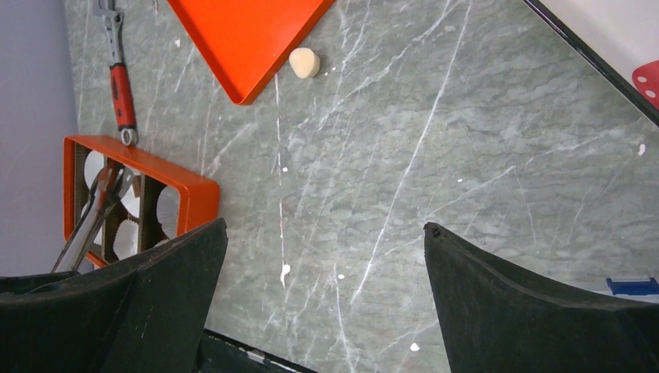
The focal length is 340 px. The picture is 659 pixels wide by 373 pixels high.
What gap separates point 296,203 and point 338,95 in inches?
5.35

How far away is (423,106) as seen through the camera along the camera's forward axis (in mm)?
319

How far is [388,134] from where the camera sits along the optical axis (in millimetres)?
340

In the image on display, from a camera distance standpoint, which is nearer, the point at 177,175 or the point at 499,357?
the point at 499,357

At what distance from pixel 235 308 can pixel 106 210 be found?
0.281m

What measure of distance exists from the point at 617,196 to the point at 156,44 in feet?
1.941

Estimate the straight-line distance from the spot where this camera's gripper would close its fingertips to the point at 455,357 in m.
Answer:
0.071

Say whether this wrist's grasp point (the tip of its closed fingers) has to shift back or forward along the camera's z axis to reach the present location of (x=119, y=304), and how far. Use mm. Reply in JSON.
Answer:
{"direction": "back", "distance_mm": 73}

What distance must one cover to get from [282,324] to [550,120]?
382 mm

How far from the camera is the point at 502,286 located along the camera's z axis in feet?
0.258

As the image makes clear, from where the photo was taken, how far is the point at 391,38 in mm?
327

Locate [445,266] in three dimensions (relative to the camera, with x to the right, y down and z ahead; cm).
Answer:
(3.9, 2.9, 11.8)

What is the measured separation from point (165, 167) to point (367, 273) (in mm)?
332

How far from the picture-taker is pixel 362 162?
35.8cm

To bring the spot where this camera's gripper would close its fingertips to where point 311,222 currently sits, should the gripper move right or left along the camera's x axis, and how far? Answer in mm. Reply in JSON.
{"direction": "left", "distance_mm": 23}

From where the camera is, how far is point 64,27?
2.239 ft

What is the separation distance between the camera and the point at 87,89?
62.4 centimetres

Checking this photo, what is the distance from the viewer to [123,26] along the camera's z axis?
543mm

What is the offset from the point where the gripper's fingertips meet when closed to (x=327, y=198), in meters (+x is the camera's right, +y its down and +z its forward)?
(-0.003, -0.003, 0.236)

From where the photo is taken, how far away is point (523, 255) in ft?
0.954

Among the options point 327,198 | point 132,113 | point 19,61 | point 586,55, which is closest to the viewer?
point 586,55

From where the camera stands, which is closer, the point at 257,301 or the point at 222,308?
the point at 257,301

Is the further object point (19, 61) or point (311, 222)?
point (19, 61)

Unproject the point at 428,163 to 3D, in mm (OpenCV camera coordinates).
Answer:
(89, -21, 323)

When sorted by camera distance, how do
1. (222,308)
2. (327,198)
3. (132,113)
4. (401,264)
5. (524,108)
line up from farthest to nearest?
(132,113) → (222,308) → (327,198) → (401,264) → (524,108)

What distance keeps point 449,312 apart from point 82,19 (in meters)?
0.776

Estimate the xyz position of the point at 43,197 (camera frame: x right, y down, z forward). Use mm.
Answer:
(-584, 26, 665)
